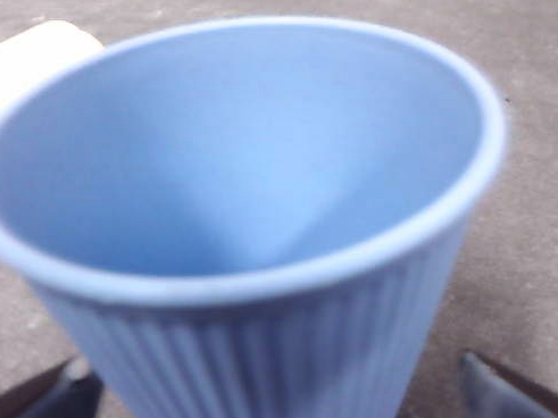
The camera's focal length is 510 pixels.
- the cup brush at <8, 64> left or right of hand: left
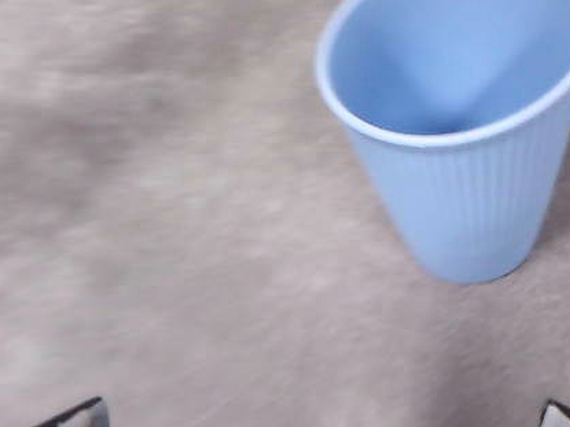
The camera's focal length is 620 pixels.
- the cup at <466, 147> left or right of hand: right
